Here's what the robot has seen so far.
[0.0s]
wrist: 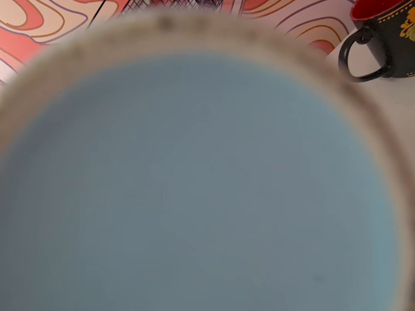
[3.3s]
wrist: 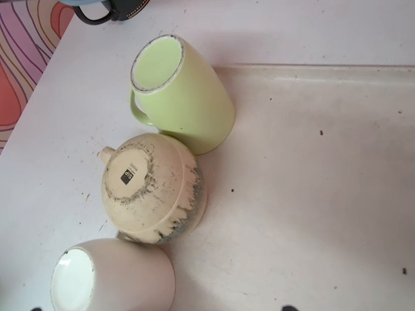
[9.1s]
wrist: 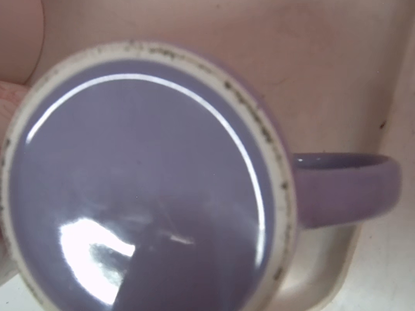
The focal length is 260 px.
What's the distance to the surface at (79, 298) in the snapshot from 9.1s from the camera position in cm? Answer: 5.9 cm
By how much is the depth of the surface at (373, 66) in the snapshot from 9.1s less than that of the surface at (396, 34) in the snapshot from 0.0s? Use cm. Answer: 28.4 cm
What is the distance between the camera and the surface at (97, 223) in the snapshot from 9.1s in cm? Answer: 5.9 cm
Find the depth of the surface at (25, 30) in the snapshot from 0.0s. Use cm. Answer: 51.3 cm
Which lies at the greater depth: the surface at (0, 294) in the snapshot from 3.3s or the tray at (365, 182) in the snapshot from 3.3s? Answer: the surface at (0, 294) in the snapshot from 3.3s
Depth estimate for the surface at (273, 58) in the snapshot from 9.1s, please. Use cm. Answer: 13.5 cm
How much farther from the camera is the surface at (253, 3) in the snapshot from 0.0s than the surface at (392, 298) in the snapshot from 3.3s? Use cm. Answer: 42.6 cm
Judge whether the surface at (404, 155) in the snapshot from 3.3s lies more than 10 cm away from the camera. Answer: yep
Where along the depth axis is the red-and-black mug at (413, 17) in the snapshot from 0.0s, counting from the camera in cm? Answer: 40.1 cm
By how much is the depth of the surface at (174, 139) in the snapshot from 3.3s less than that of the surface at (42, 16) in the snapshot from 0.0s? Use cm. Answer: 26.6 cm
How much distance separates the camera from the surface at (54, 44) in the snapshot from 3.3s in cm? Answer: 61.0 cm
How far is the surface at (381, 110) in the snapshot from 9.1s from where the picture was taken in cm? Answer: 13.6 cm
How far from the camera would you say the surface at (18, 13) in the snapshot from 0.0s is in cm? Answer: 49.9 cm
